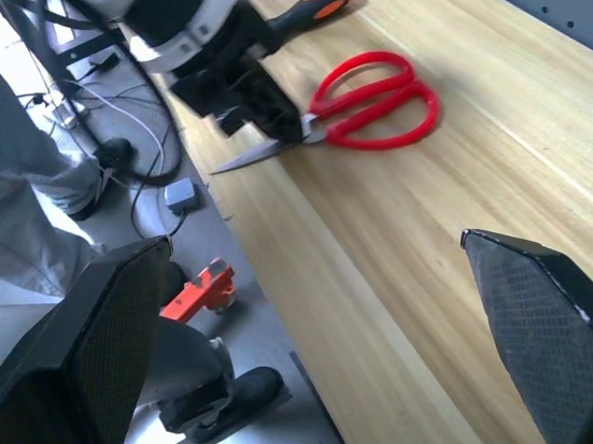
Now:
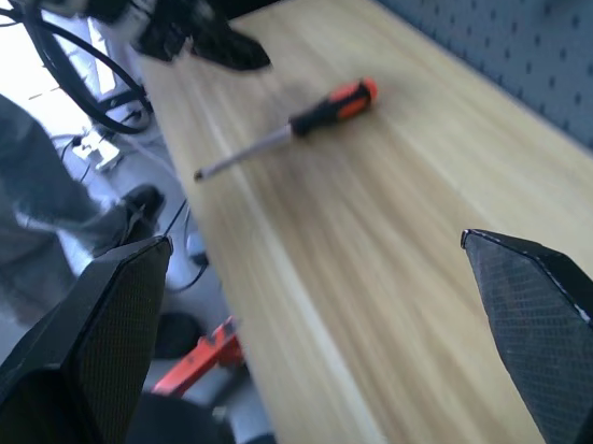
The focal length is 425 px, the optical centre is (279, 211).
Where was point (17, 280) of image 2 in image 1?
out of view
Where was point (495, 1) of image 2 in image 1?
out of view
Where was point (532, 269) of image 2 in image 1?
on the gripper
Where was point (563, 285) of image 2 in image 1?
on the gripper
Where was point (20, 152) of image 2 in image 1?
out of view
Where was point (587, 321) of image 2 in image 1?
on the gripper
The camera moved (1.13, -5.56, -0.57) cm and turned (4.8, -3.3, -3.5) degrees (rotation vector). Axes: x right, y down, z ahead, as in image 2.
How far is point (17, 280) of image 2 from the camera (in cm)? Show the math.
In image 1: out of view, so can't triangulate
Estimated depth: about 71.2 cm
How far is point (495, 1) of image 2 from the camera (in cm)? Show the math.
In image 1: out of view, so can't triangulate
Estimated depth: about 33.3 cm
